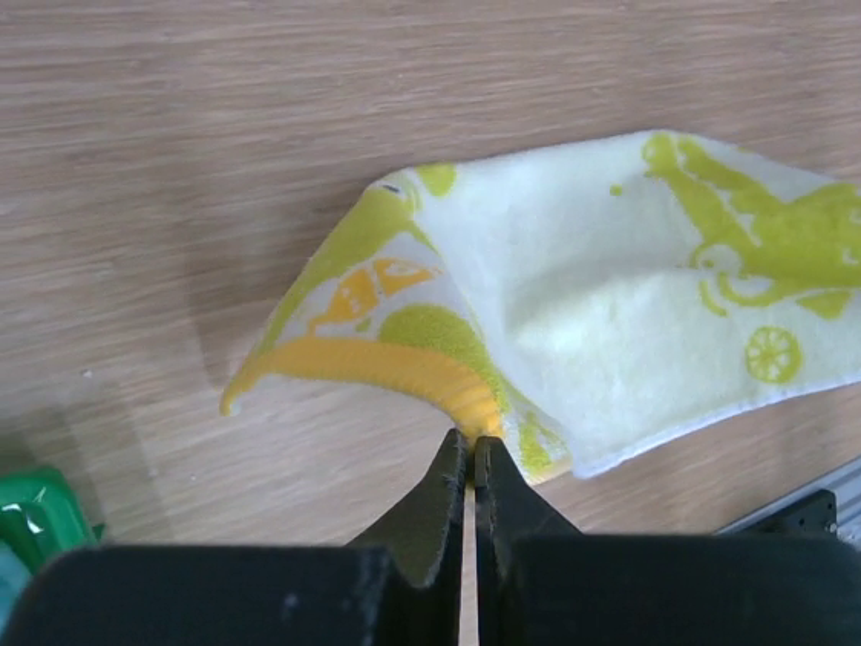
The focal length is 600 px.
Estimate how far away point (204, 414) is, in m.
0.332
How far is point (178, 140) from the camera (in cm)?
30.4
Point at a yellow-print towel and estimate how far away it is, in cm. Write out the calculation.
Pixel: (595, 299)
Opposite edges: (572, 145), (621, 461)
Apparent span = √((621 - 572)² + (461 - 145)²) = 320 px
Real span ≈ 20.8 cm
Depth = focal length × real span / apparent span = 600 × 20.8 / 320 = 39.0 cm
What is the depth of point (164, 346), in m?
0.318
